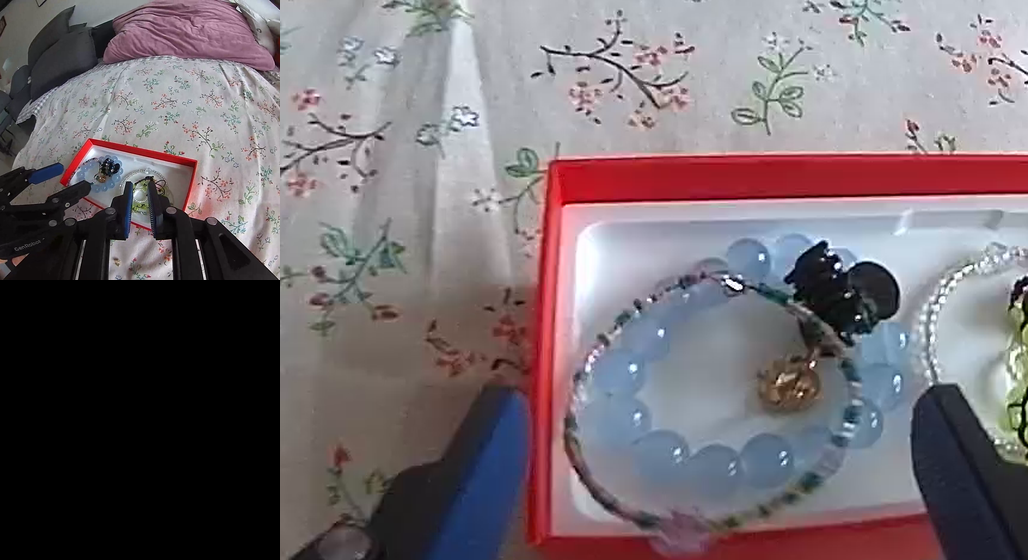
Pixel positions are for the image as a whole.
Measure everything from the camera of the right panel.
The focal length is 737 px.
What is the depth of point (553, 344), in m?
0.16
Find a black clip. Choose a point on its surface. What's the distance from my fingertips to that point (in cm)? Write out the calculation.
Where the fingertips would meet: pixel (714, 406), depth ≈ 13.1 cm
Black clip: pixel (844, 288), depth ≈ 15.6 cm
Forward = object depth - fingertip depth = 15.6 - 13.1 = 2.5 cm
Right of the fingertips ≈ 2.8 cm
Down from the fingertips ≈ -1.9 cm
Straight-line distance = √(forward² + right² + down²) = √(2.5² + 2.8² + (-1.9)²) = 4.2 cm
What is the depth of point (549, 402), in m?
0.15
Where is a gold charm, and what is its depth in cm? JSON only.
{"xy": [790, 383], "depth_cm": 16.1}
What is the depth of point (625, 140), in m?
0.24
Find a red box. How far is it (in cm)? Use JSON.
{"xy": [844, 176], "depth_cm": 18.4}
